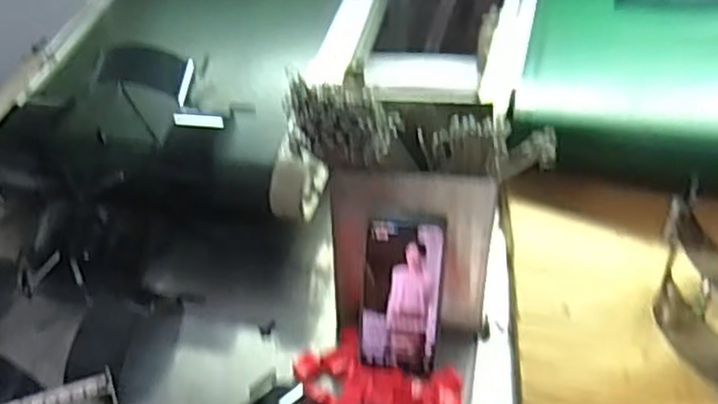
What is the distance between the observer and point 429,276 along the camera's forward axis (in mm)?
676

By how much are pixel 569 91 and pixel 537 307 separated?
29.9cm

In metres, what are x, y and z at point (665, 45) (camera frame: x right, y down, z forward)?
(0.382, -0.200, 0.952)

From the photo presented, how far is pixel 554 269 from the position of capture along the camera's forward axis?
2.674ft

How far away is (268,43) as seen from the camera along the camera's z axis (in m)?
1.028

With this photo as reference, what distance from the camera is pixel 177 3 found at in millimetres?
1109

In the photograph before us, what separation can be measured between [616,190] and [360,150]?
1.312ft

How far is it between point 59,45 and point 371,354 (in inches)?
27.18

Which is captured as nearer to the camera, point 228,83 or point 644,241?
point 644,241

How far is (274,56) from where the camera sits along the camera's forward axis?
39.31 inches

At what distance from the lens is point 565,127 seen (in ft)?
2.919

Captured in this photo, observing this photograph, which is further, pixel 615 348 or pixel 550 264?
pixel 550 264

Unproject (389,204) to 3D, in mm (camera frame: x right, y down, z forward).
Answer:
(25, 2, 673)

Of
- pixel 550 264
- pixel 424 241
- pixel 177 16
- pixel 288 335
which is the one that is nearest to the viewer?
pixel 424 241

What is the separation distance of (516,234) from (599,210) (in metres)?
0.101

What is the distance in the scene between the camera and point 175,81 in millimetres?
948

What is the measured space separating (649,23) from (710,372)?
49.2cm

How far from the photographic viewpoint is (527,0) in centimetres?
104.7

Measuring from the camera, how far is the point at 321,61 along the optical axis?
0.940m

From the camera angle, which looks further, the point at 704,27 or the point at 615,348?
the point at 704,27

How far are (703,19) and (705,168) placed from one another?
258mm

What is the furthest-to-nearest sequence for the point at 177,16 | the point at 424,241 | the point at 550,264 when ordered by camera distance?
the point at 177,16 > the point at 550,264 > the point at 424,241

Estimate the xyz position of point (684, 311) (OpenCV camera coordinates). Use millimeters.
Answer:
(306, 105, 728)
